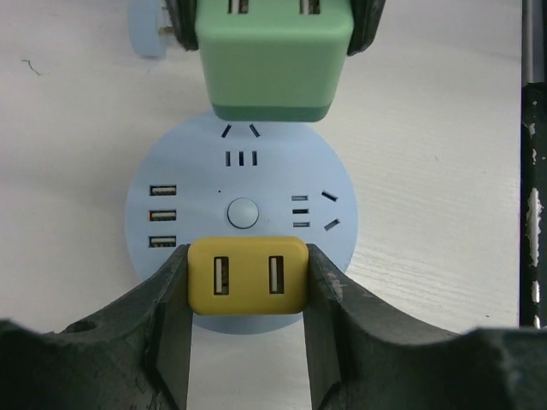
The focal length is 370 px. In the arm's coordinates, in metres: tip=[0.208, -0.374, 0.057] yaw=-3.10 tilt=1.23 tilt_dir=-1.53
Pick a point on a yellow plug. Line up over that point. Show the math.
Yellow plug: pixel (246, 271)
Spot straight below the gripper: (251, 252)
Offset right in the image ~ -0.001 m
Offset up in the image ~ -0.012 m
Image right, in the arm's axes = (cos(yaw), sin(yaw)) = (cos(-3.10), sin(-3.10)) = (-0.999, -0.042)
Image up, in the arm's axes = (-sin(yaw), cos(yaw)) = (0.042, -0.999)
Move = offset right * image right + offset up * image up = -0.001 * (-0.999, -0.042) + (-0.012) * (0.042, -0.999) = (0.000, 0.012) m
Target = tip + move = (0.208, -0.374) + (0.000, 0.012) = (0.208, -0.362) m
Distance to move = sqrt(0.000**2 + 0.012**2) = 0.012 m
Already lined up (within 0.02 m)? 0.012 < 0.02, so yes
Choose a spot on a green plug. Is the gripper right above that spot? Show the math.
Green plug: pixel (272, 42)
Spot straight below the gripper: (251, 252)
Offset right in the image ~ 0.005 m
Offset up in the image ~ 0.036 m
Image right, in the arm's axes = (cos(yaw), sin(yaw)) = (cos(-3.10), sin(-3.10)) = (-0.999, -0.042)
Image up, in the arm's axes = (-sin(yaw), cos(yaw)) = (0.042, -0.999)
Move = offset right * image right + offset up * image up = 0.005 * (-0.999, -0.042) + 0.036 * (0.042, -0.999) = (-0.003, -0.036) m
Target = tip + move = (0.208, -0.374) + (-0.003, -0.036) = (0.205, -0.410) m
Distance to move = sqrt((-0.003)**2 + (-0.036)**2) = 0.036 m
Lined up (within 0.02 m)? 0.036 >= 0.02, so no
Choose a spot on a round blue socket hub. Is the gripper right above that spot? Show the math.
Round blue socket hub: pixel (238, 178)
Spot straight below the gripper: (251, 252)
Offset right in the image ~ -0.006 m
Offset up in the image ~ 0.041 m
Image right, in the arm's axes = (cos(yaw), sin(yaw)) = (cos(-3.10), sin(-3.10)) = (-0.999, -0.042)
Image up, in the arm's axes = (-sin(yaw), cos(yaw)) = (0.042, -0.999)
Move = offset right * image right + offset up * image up = -0.006 * (-0.999, -0.042) + 0.041 * (0.042, -0.999) = (0.008, -0.041) m
Target = tip + move = (0.208, -0.374) + (0.008, -0.041) = (0.216, -0.415) m
Distance to move = sqrt(0.008**2 + (-0.041)**2) = 0.042 m
Lined up (within 0.02 m)? 0.042 >= 0.02, so no
